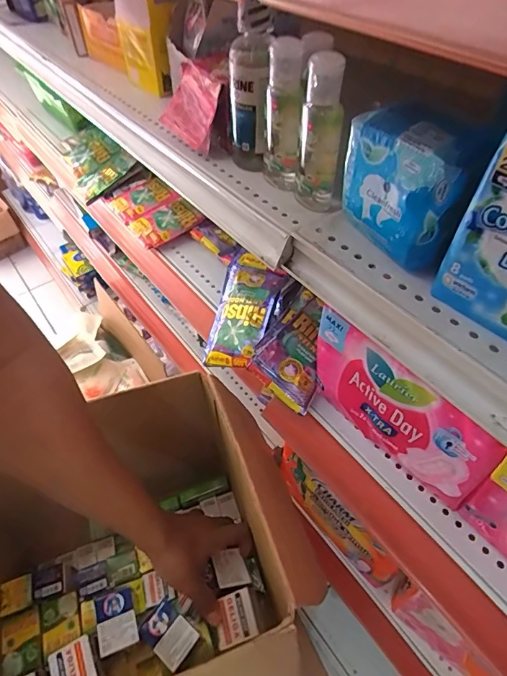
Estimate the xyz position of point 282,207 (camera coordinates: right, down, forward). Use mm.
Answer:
(23, -105, 329)

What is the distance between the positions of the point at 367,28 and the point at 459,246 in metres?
0.122

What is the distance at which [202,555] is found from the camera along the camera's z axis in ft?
1.432

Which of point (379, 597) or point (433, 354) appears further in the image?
point (379, 597)

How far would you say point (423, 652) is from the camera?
19.84 inches

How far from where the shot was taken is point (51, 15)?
2.304ft

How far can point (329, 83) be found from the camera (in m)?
0.271

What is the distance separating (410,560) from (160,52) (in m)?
0.561

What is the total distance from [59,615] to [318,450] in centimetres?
37.1

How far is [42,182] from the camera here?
48.02 inches

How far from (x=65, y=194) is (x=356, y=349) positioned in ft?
2.983

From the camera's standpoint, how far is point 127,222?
0.606 m

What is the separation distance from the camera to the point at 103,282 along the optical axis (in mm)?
879

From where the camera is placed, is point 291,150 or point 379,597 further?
point 379,597

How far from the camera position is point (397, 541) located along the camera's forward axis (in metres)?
0.354

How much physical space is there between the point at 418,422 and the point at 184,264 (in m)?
0.366

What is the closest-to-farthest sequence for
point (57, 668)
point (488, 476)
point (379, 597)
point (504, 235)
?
point (504, 235) → point (488, 476) → point (57, 668) → point (379, 597)

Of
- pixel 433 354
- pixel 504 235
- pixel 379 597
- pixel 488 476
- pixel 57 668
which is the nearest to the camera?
pixel 504 235

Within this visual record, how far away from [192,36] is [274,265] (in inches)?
10.93

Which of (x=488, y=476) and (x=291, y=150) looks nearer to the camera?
(x=488, y=476)

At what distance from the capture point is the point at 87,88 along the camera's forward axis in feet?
1.705

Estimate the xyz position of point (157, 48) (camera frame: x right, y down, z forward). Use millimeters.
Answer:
(-105, -317, 449)

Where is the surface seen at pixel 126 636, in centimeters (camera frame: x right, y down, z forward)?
(-13.4, 31.3, 43.0)
